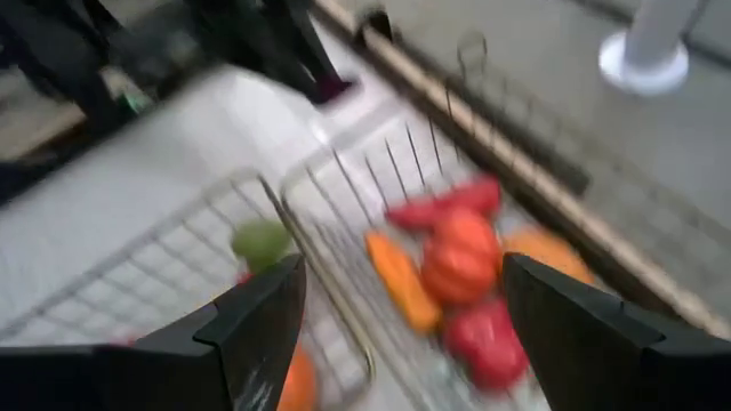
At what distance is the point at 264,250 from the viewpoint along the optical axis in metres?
0.357

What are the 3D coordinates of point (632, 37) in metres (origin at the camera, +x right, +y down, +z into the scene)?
(0.976, -0.638, 1.386)

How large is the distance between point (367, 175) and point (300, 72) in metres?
0.216

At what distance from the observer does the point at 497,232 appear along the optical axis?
39.8 centimetres

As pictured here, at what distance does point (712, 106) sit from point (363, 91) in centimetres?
145.2

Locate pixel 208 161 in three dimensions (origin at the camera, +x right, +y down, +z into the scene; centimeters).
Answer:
(-23.5, -6.7, 54.2)

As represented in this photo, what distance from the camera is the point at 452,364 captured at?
348mm

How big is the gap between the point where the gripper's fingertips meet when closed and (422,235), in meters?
0.307

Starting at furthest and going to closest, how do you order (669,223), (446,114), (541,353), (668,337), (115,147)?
(669,223), (115,147), (446,114), (541,353), (668,337)

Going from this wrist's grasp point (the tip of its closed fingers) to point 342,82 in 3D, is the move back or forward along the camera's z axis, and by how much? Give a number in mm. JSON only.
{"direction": "forward", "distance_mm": 170}

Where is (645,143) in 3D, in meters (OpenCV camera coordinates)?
(0.967, -0.227, 1.307)

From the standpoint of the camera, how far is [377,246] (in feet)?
1.282

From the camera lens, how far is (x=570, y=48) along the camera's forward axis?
1592mm

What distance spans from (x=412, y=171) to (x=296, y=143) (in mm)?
174

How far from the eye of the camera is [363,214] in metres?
0.444

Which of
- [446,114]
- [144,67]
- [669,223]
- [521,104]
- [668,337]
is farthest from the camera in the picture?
[521,104]

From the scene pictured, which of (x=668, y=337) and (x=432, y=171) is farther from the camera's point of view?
(x=432, y=171)

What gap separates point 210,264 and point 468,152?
13.36 inches

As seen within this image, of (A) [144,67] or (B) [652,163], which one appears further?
(B) [652,163]

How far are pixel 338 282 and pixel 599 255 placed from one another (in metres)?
0.261

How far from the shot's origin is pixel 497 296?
1.054 feet

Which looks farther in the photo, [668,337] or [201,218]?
[201,218]

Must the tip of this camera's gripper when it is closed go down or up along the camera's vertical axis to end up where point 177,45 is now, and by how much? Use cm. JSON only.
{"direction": "up", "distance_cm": 11.6}

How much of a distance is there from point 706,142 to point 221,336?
1.685 meters

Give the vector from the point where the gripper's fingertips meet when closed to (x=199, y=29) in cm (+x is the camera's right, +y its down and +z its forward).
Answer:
(-11.7, -12.9, 12.2)

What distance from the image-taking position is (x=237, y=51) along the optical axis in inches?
10.06

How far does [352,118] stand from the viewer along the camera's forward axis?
0.522 meters
